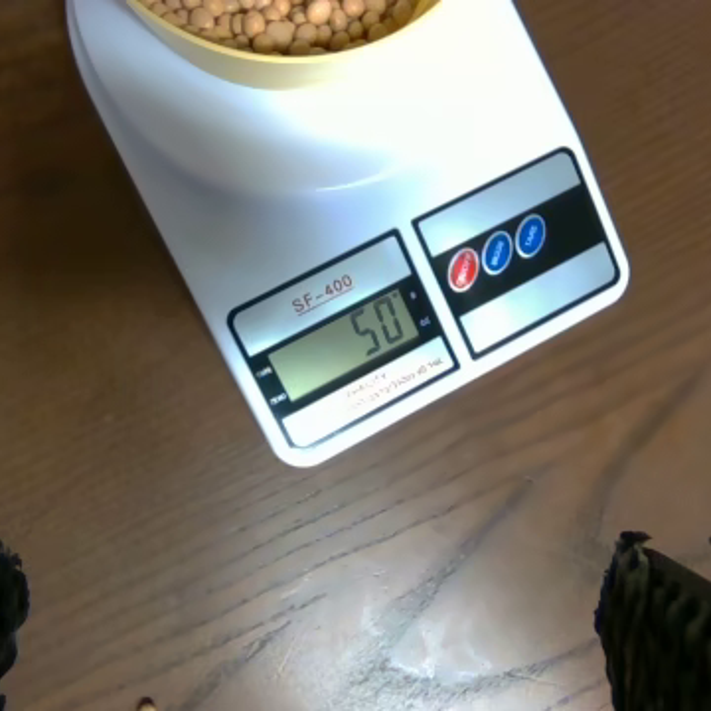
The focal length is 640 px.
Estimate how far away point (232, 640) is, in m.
0.235
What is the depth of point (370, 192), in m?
0.223
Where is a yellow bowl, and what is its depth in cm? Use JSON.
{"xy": [257, 70], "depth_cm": 17.5}
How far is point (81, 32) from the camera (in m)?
0.199
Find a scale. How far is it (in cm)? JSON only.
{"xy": [376, 204], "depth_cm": 22.3}
